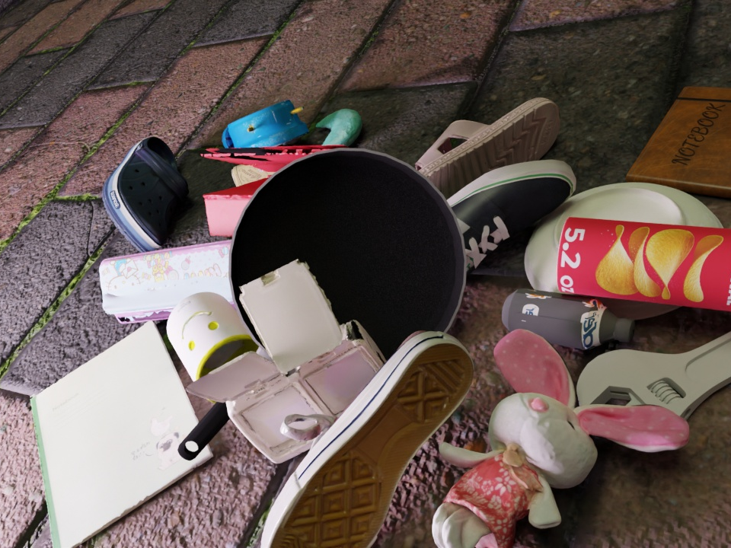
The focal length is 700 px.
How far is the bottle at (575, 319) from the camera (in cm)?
62.5
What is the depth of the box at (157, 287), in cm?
86.0
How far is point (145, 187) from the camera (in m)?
0.999
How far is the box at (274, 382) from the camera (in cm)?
59.6
